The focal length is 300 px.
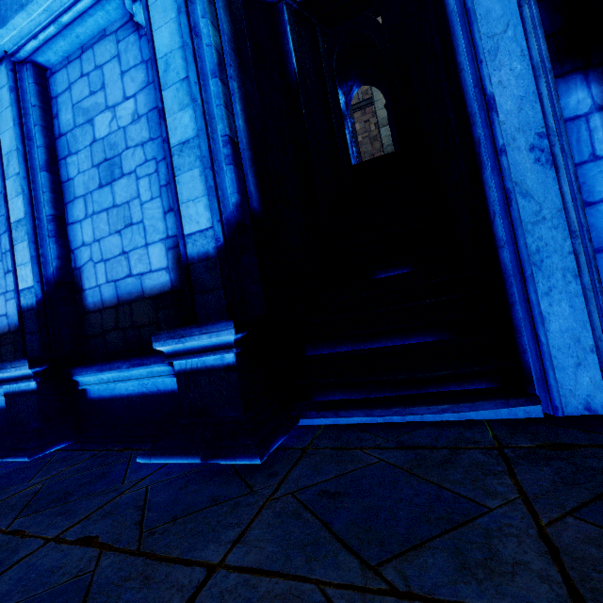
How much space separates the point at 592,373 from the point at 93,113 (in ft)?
21.1

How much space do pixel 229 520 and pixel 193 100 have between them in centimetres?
375

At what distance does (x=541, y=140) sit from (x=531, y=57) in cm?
66

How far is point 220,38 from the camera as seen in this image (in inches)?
139

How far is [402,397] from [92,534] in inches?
104

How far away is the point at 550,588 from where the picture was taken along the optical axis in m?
1.07

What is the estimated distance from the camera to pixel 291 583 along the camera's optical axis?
1.28 metres

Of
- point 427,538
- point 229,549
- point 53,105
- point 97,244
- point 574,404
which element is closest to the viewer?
point 427,538

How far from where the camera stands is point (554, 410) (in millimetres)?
2363

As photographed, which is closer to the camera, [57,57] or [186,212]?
[186,212]

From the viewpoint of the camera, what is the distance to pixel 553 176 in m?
2.35

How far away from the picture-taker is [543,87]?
7.72 feet

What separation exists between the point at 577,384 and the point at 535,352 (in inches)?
13.2

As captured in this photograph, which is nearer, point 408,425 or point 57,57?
point 408,425

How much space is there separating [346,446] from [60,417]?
3999 millimetres

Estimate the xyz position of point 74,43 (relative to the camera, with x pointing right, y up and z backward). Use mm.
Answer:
(-3259, 3706, -4336)

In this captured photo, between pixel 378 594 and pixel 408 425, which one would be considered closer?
pixel 378 594

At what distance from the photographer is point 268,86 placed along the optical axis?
4730 mm

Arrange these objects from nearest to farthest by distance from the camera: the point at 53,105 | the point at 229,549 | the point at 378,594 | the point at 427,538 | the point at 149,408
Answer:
1. the point at 378,594
2. the point at 427,538
3. the point at 229,549
4. the point at 149,408
5. the point at 53,105

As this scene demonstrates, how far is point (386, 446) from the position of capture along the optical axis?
2.35 meters

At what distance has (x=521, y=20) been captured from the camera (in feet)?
7.90

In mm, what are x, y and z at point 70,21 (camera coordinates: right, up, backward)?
(-3069, 3719, -4000)

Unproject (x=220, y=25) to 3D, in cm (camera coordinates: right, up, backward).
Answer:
(-95, 324, -354)
